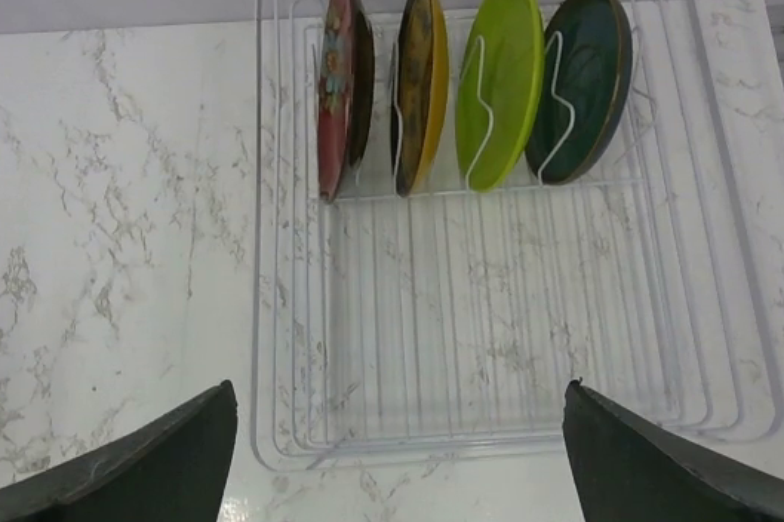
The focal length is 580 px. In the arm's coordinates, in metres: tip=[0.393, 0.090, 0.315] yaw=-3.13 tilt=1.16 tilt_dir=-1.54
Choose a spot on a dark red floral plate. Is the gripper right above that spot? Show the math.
Dark red floral plate: at (334, 88)
Going straight down, the gripper lands at: (421, 461)
Error right in the image: about -0.055 m
Error up in the image: about 0.249 m
Image right, in the arm's axes = (cos(yaw), sin(yaw)) = (cos(-3.13), sin(-3.13)) = (-1.000, -0.012)
Image up, in the arm's axes = (-sin(yaw), cos(yaw)) = (0.012, -1.000)
Move = error right * image right + error up * image up = -0.055 * (-1.000, -0.012) + 0.249 * (0.012, -1.000) = (0.058, -0.248) m
Target = tip + move = (0.393, 0.090) + (0.058, -0.248) = (0.451, -0.158) m
Distance to move = sqrt(0.058^2 + (-0.248)^2) = 0.255 m
Lined up (within 0.02 m)? 0.255 >= 0.02, so no
